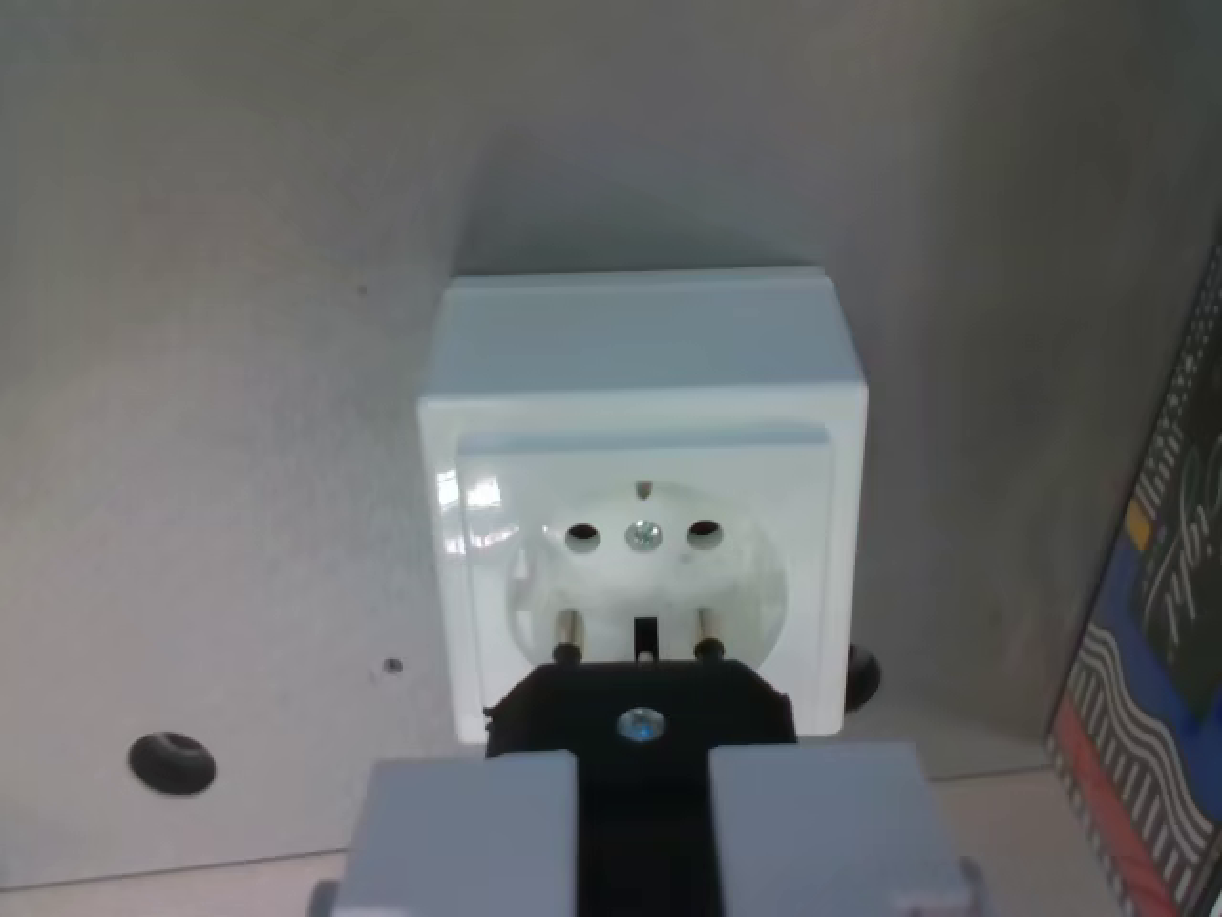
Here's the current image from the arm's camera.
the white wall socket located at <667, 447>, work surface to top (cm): 5
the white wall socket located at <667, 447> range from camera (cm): 15
